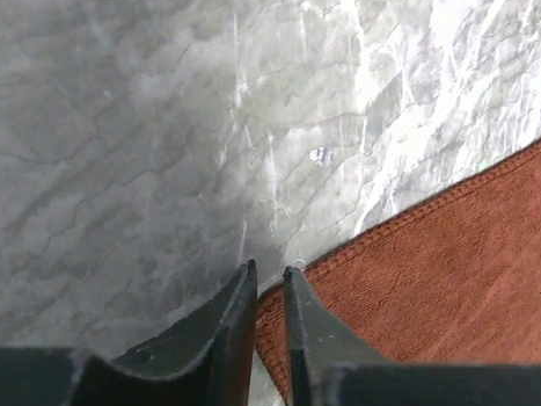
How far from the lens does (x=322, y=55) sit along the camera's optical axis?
0.464 ft

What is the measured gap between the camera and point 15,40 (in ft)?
0.337

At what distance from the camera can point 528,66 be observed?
19.4 centimetres

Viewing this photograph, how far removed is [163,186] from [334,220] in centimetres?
6.5

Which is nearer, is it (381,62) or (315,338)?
(315,338)

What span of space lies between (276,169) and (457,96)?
3.31 inches

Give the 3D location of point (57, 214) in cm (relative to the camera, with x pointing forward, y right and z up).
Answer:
(11.7, -5.4, -0.3)

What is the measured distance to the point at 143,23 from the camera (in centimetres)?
11.4

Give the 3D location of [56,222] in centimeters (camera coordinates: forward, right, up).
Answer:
(11.8, -5.5, -0.5)

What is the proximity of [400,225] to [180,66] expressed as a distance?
0.351ft

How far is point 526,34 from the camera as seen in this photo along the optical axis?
0.612 ft

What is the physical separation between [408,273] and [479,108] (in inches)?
2.94

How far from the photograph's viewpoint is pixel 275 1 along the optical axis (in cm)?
12.9

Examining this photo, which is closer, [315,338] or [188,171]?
[315,338]

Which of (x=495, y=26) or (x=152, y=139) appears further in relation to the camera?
(x=495, y=26)

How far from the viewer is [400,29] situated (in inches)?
6.03

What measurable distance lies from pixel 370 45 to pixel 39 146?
103 millimetres

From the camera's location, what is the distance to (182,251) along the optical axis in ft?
0.453

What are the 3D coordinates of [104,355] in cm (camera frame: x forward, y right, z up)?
(13.6, -5.0, -4.6)

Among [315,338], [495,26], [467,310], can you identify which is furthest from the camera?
[467,310]

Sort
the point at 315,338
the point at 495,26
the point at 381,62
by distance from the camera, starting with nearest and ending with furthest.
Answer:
1. the point at 315,338
2. the point at 381,62
3. the point at 495,26

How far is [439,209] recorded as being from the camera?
0.625 ft

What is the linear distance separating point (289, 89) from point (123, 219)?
0.062 meters
